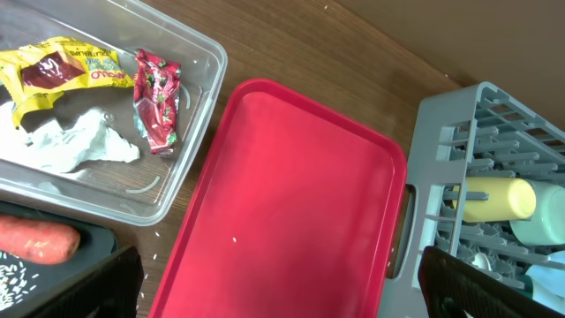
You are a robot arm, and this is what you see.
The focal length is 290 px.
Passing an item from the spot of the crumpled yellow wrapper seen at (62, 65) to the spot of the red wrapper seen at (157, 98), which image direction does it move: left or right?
right
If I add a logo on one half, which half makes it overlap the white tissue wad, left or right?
left
